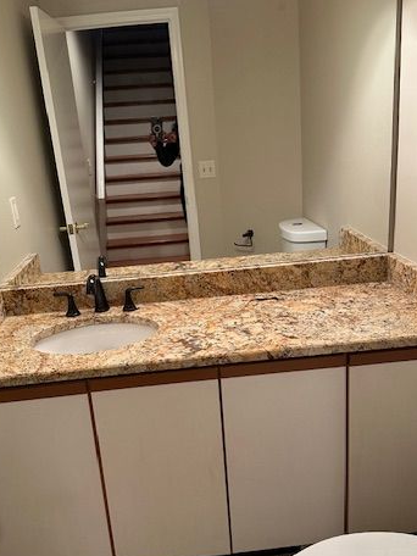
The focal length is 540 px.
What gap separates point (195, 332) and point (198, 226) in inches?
19.8

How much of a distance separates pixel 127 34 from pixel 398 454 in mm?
1606

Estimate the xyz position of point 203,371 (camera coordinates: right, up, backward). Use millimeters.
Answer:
(-16, -263, -1520)

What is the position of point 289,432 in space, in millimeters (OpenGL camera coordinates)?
(241, -459, -1600)

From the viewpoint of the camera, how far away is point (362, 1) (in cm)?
187

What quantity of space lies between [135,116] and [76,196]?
0.36 metres

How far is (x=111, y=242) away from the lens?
2.02 m

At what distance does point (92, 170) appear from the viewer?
6.86 ft

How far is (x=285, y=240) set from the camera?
2031 mm

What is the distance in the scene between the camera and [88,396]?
4.96 feet

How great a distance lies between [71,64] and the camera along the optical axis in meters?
1.99

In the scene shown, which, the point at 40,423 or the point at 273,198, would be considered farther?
the point at 273,198

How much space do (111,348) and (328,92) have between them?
1.16 meters

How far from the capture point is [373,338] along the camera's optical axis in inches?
60.5

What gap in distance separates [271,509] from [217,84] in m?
1.42

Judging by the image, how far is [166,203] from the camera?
2005mm

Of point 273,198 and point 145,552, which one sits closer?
point 145,552

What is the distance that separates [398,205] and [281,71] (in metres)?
0.61

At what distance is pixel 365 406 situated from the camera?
160 centimetres

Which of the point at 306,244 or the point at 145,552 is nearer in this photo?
the point at 145,552

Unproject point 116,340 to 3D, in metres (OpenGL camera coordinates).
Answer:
(-0.32, -0.22, -1.85)
